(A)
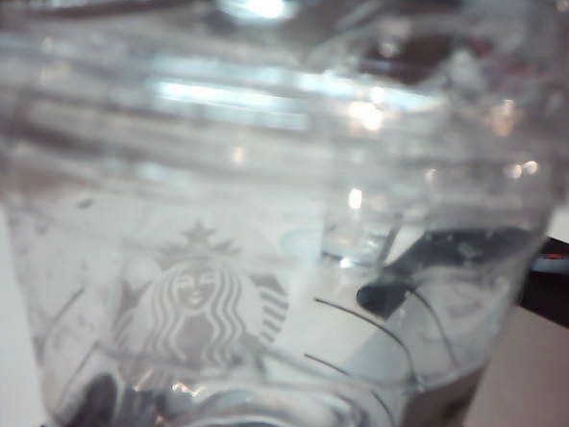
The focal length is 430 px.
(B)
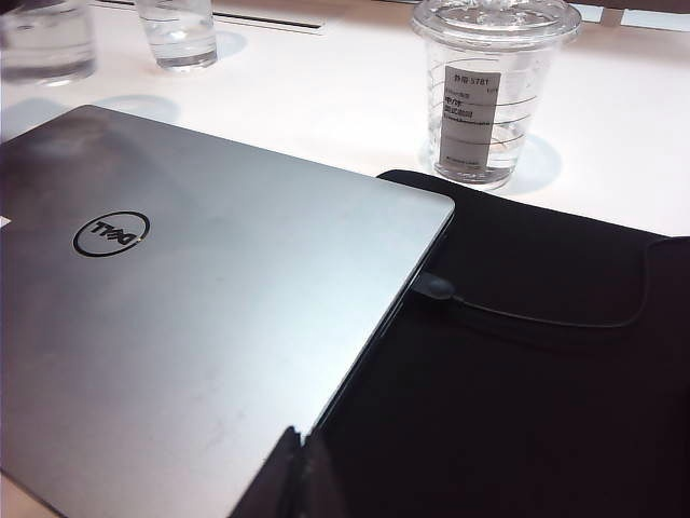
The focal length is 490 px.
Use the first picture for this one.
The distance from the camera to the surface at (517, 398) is 24.8 centimeters.
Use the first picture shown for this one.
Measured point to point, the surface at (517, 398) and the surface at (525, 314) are 10.6 centimeters apart.
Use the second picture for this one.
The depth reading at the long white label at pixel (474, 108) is 29.0 centimeters.
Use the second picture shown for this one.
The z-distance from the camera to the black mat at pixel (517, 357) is 22.4 centimeters.
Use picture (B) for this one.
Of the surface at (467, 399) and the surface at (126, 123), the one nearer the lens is the surface at (467, 399).
